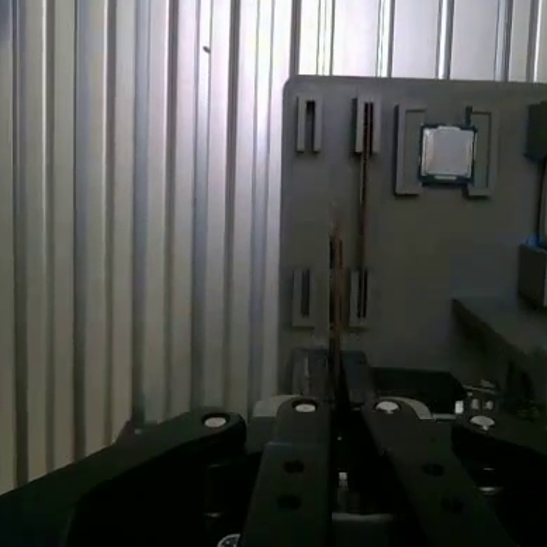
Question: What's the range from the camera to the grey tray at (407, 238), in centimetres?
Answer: Around 36.4 centimetres

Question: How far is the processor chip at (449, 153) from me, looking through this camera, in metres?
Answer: Around 0.350 metres

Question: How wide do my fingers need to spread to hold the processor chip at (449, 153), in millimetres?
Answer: Around 32 millimetres

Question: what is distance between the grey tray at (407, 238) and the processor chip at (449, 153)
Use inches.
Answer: Around 2.4 inches

